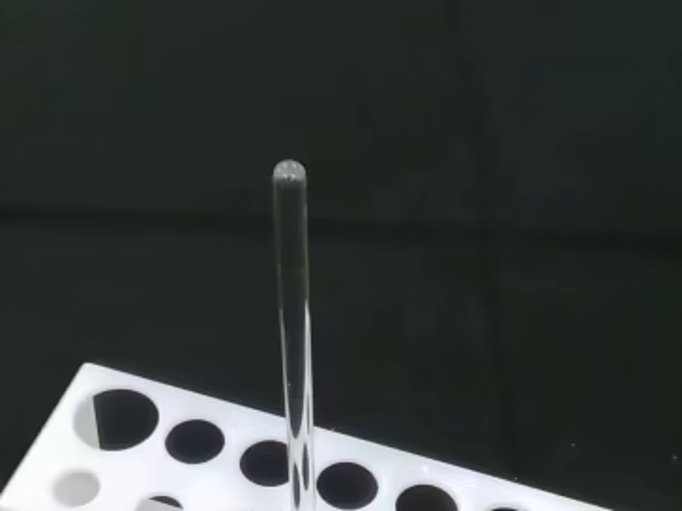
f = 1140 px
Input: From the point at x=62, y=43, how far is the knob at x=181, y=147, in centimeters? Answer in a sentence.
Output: I'd need a view that shows the knob, and this one doesn't.
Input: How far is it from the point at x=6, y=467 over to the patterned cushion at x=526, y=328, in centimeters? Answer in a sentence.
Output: I can't spot any patterned cushion.
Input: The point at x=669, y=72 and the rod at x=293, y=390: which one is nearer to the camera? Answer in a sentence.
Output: The rod at x=293, y=390 is closer to the camera.
